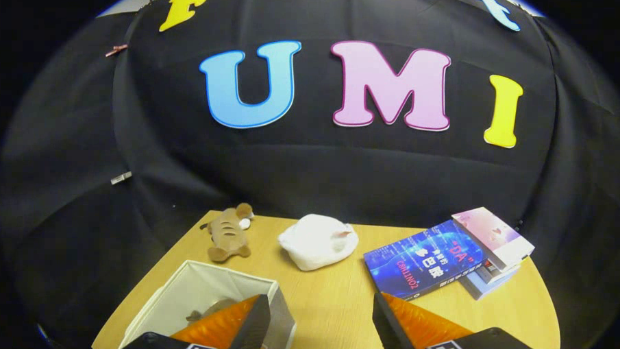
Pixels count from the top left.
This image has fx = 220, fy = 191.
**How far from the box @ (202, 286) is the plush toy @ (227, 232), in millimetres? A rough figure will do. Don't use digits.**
two hundred thirty-four millimetres

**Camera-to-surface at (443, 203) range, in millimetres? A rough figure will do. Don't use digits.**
six hundred eighty-three millimetres

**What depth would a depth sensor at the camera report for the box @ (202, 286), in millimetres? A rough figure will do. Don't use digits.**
three hundred fifty-six millimetres

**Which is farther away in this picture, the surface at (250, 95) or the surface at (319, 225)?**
the surface at (250, 95)

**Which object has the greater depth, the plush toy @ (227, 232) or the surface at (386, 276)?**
the plush toy @ (227, 232)

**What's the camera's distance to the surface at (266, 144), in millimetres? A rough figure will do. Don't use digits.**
seven hundred ten millimetres

